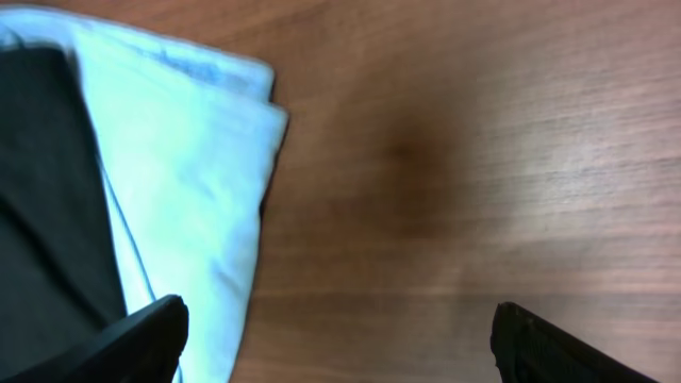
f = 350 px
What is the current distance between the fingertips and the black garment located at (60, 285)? Approximately 17.9 centimetres.
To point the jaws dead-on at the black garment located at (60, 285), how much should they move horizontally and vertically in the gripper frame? Left: 15.3 centimetres, down: 5.5 centimetres.
